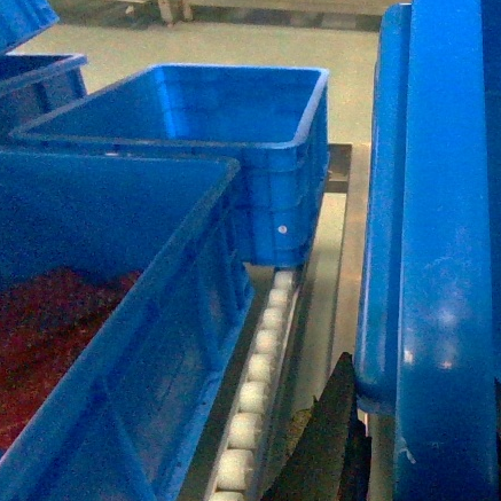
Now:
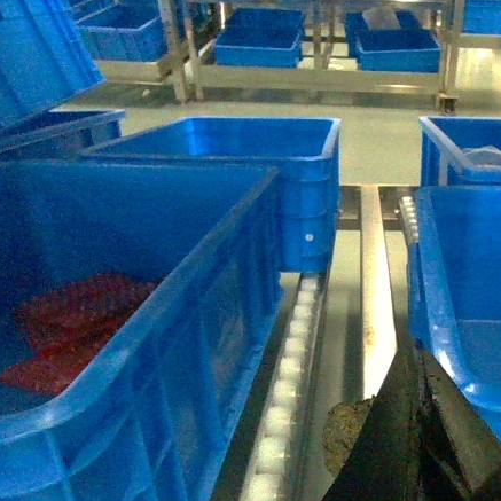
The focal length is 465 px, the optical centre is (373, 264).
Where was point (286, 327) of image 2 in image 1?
[252, 338]
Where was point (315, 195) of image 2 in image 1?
[288, 185]
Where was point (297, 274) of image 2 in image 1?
[270, 268]
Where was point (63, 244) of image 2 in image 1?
[6, 239]
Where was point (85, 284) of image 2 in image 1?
[32, 288]
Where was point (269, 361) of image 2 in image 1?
[231, 384]
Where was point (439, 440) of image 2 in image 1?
on the gripper
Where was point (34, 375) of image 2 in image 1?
out of view
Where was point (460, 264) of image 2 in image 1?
hidden
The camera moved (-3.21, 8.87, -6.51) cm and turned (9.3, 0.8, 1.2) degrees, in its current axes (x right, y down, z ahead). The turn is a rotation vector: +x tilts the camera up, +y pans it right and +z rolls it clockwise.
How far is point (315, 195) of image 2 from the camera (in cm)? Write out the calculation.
In image 1: (288, 185)
Lens distortion: small
Without the rotation = (288, 185) rotated by (-9.3, -0.8, -1.2) degrees = (282, 263)
Disparity in y = 263 − 195 = 68 px
Pixels from centre = 263 − 264 = -1 px
Depth = (focal length × move down − pixels from centre × move ahead) ÷ disparity = (465 × 8.87 − (-1) × (-6.51)) ÷ 68 = (4124.55 − 6.51) ÷ 68 = 4118.04 ÷ 68 = 60.6 cm
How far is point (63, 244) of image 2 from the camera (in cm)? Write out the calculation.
In image 1: (6, 239)
Lens distortion: small
Without the rotation = (6, 239) rotated by (-9.3, -0.8, -1.2) degrees = (-7, 323)
Disparity in y = 323 − 244 = 79 px
Pixels from centre = 323 − 264 = 59 px
Depth = (focal length × move down − pixels from centre × move ahead) ÷ disparity = (465 × 8.87 − 59 × (-6.51)) ÷ 79 = (4124.55 − (-384.09)) ÷ 79 = 4508.64 ÷ 79 = 57.1 cm
